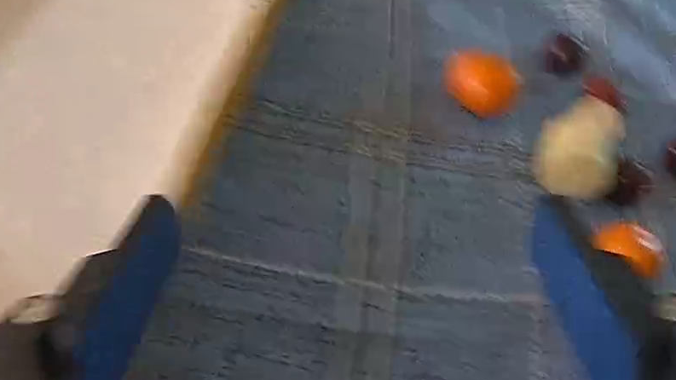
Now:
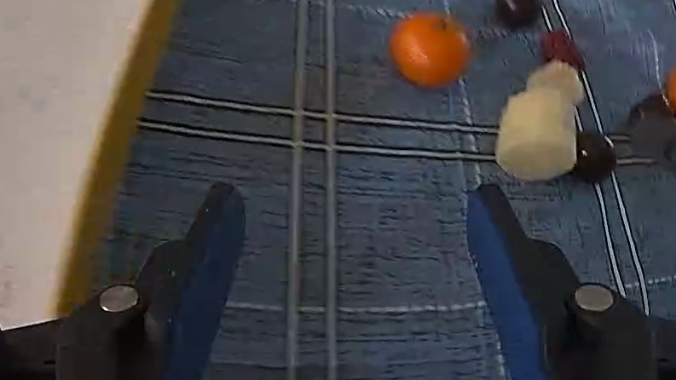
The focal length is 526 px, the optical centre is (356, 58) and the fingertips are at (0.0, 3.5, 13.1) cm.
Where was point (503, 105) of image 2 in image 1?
[550, 137]
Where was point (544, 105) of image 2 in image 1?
[584, 136]
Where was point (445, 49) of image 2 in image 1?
[499, 82]
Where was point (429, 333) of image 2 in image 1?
[472, 318]
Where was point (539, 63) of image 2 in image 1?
[583, 103]
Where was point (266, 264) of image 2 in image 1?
[335, 245]
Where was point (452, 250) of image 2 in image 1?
[497, 250]
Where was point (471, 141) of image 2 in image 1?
[520, 164]
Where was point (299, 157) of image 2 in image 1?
[369, 163]
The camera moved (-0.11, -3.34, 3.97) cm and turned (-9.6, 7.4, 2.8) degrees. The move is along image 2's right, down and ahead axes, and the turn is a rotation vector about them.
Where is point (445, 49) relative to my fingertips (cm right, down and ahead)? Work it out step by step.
In image 1: (499, 82)
Lens distortion: small
Without the rotation = (499, 82) rotated by (9.6, -7.4, -2.8) degrees = (428, -11)
Shift in y = -11 - 49 = -60 px
Pixels from centre = -11 - 58 = -69 px
Depth = (focal length * move down - pixels from centre * move ahead) / shift = (526 * (-3.34) - (-69) * 3.97) / (-60) = (-1756.84 - (-273.93)) / (-60) = -1482.91 / (-60) = 24.7 cm
Right of the camera = (x - centre x) * depth / focal length = (445 - 356) * 24.7 / 526 = 4.2 cm
Down from the camera = (y - centre y) * depth / focal length = (49 - 58) * 24.7 / 526 = -0.4 cm
From the fingertips = (right, down, depth) - fingertips = (4.2, -0.4, 24.7) - (0.0, 3.5, 13.1) = (4.2, -3.9, 11.6) cm
Between the fingers? no
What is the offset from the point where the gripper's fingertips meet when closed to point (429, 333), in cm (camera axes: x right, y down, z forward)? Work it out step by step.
In image 1: (472, 318)
Lens distortion: large, but it has little effect on this depth
Without the rotation = (472, 318) rotated by (9.6, -7.4, -2.8) degrees = (407, 208)
Shift in y = 208 - 333 = -125 px
Pixels from centre = 208 - 58 = 150 px
Depth = (focal length * move down - pixels from centre * move ahead) / shift = (526 * (-3.34) - 150 * 3.97) / (-125) = (-1756.84 - 595.5) / (-125) = -2352.34 / (-125) = 18.8 cm
Right of the camera ≈ 2.9 cm
Down from the camera ≈ 10.9 cm
From the fingertips = (right, down, depth) - fingertips = (2.9, 10.9, 18.8) - (0.0, 3.5, 13.1) = (2.9, 7.4, 5.7) cm
Between the fingers? no
